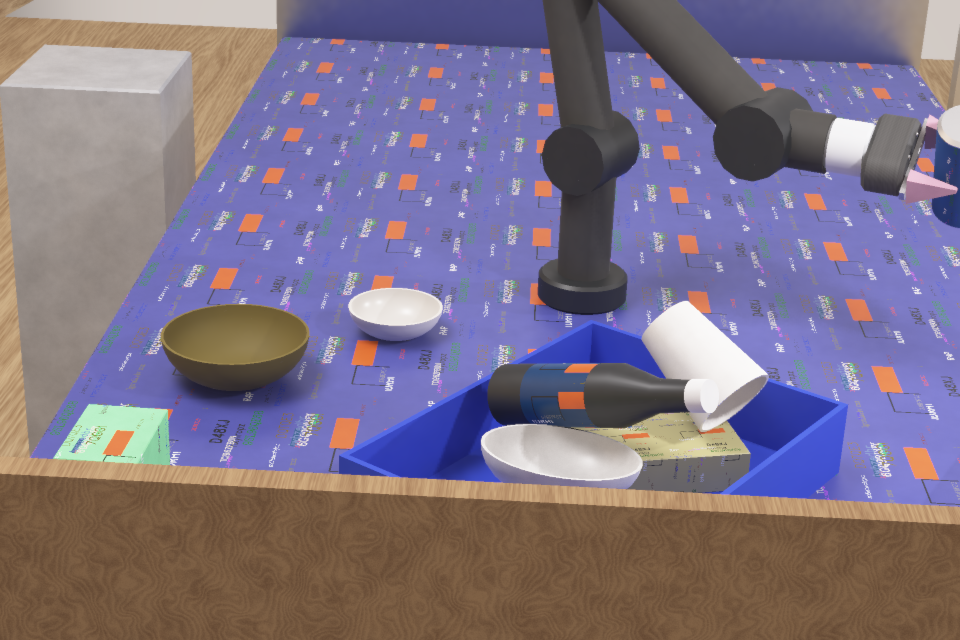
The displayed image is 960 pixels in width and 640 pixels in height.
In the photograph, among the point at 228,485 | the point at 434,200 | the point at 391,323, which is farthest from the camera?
the point at 434,200

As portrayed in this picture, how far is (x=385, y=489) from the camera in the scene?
956 millimetres

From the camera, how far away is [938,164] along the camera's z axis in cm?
171.6

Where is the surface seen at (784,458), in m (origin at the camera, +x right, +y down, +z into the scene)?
(0.278, 0.126, 1.545)

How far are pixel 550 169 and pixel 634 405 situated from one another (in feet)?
1.664

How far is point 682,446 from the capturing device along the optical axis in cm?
161.2

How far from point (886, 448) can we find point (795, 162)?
1.026 feet

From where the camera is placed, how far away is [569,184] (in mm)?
1947

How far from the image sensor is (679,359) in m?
1.609

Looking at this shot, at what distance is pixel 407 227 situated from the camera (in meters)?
2.243

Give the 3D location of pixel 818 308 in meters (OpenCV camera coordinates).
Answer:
(0.408, -0.014, 2.041)

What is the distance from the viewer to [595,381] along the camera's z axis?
1.535 m

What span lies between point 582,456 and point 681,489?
0.107m

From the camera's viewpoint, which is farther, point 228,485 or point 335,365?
point 335,365

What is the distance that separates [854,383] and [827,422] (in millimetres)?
262

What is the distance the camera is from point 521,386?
5.214 ft

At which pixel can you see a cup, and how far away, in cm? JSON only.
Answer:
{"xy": [703, 357], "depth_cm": 160.0}

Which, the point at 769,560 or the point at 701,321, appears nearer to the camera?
the point at 769,560
